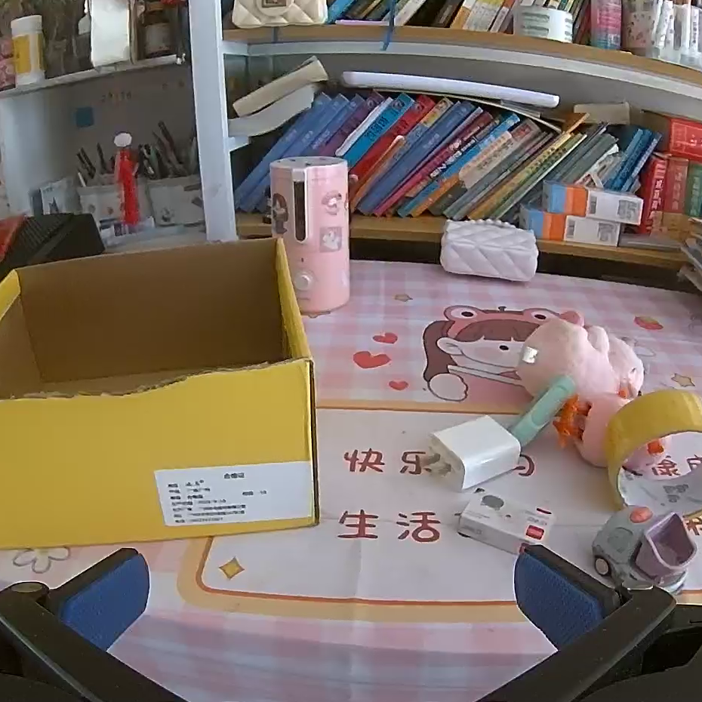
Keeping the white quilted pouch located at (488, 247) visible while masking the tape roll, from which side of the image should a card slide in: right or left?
Right.
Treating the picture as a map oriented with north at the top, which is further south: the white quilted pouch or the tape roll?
The tape roll.
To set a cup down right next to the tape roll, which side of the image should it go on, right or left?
Right.
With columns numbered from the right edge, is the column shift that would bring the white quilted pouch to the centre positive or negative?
Positive.
